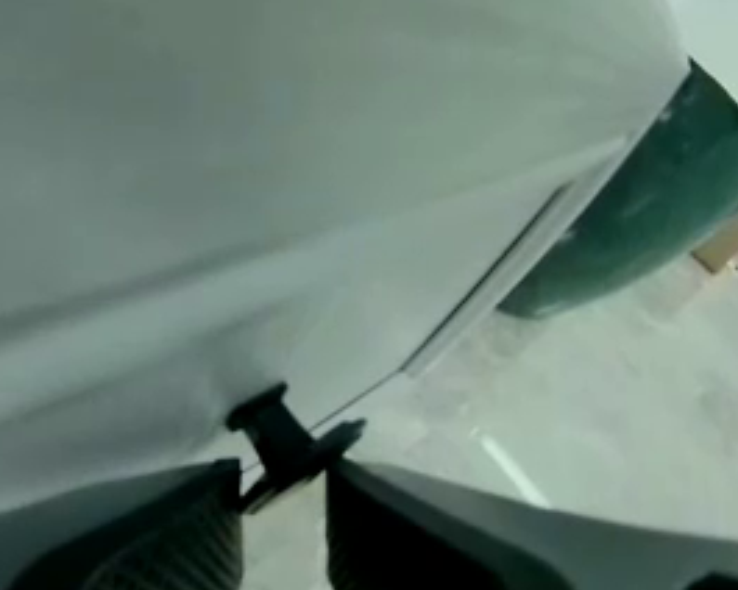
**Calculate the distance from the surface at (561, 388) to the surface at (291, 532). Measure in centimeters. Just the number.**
71.3

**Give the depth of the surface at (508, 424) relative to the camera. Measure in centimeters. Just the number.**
84.4

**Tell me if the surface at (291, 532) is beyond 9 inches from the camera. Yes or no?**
yes

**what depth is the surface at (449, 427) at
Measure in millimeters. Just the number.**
782

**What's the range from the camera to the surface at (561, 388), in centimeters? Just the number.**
98.0

